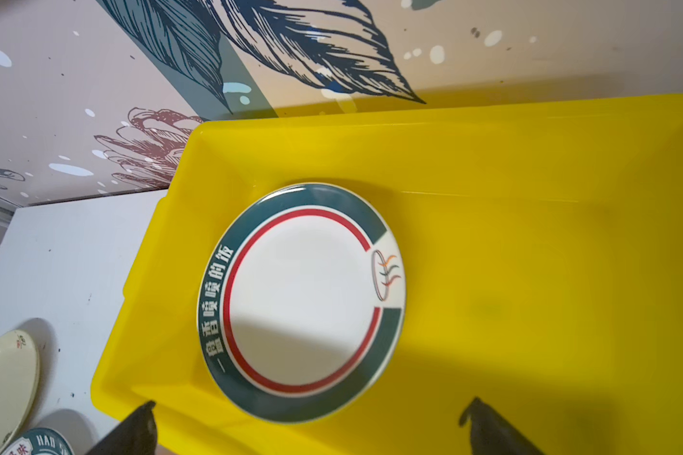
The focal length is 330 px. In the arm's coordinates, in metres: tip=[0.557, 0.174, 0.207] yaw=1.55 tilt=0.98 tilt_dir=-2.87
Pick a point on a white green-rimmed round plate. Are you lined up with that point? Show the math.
White green-rimmed round plate: at (301, 307)
Where the gripper would land if lowered vertically: (408, 414)
Gap right in the image ≈ -0.080 m
Gap up in the image ≈ 0.078 m
Image right, in the arm's axes = (cos(yaw), sin(yaw)) = (cos(1.55), sin(1.55)) = (0.021, 1.000)
Image up, in the arm's axes = (-sin(yaw), cos(yaw)) = (-1.000, 0.021)
Move = gap right × image right + gap up × image up = -0.080 × (0.021, 1.000) + 0.078 × (-1.000, 0.021) = (-0.080, -0.078) m
Goal = tip + move = (0.557, 0.174) + (-0.080, -0.078) = (0.477, 0.096) m
Length of the move = √((-0.080)² + (-0.078)²) = 0.112 m
Lined up (within 0.02 m)? 0.112 ≥ 0.02, so no
